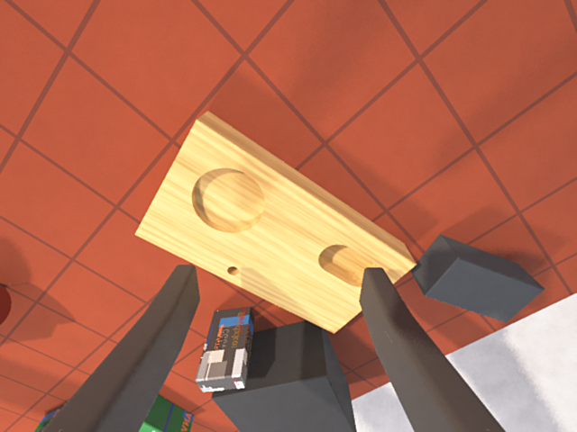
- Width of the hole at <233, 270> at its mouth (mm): 7 millimetres
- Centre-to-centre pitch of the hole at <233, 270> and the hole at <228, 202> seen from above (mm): 45 millimetres
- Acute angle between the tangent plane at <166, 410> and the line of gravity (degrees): 0°
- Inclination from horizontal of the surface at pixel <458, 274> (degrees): 0°
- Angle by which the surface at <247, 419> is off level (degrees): 0°
